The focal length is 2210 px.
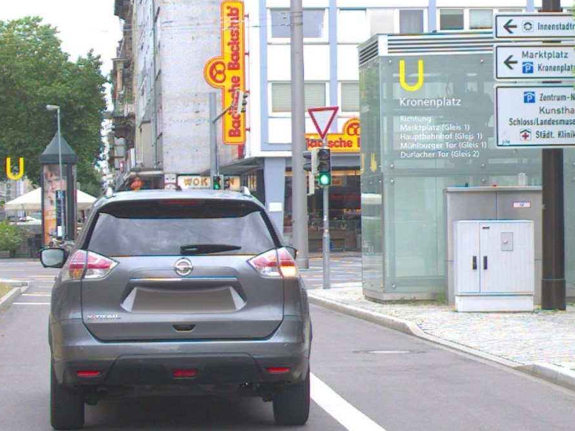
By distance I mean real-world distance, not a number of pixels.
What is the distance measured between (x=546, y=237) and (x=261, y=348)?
18247mm

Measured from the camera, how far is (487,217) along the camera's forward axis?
34935 mm

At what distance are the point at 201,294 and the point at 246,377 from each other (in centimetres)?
64

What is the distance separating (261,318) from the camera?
14419mm

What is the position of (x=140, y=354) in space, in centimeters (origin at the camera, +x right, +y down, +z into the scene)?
(-95, 90, 1439)

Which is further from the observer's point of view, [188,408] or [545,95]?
[545,95]

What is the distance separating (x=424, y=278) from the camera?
36.0 meters

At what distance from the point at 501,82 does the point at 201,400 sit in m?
22.0

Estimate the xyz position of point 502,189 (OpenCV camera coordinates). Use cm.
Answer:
(352, -43, 3610)

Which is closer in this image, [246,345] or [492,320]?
[246,345]

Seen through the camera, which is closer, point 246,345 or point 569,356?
point 246,345

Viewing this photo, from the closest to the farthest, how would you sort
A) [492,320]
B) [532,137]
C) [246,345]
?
[246,345] → [492,320] → [532,137]

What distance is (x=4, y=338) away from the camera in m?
28.3

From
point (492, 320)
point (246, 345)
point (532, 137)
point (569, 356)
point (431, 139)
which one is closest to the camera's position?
point (246, 345)

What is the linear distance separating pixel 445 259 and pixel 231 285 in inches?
858

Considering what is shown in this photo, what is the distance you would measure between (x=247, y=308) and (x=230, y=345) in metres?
0.28

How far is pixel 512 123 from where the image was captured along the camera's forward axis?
3608 centimetres

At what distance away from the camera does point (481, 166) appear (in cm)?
3602

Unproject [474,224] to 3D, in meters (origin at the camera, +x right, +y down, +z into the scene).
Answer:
(2.97, 0.14, 34.93)

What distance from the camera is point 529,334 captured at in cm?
2757

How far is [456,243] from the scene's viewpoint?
35958 millimetres

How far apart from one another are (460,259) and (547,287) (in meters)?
3.91

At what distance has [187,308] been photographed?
14.4 meters
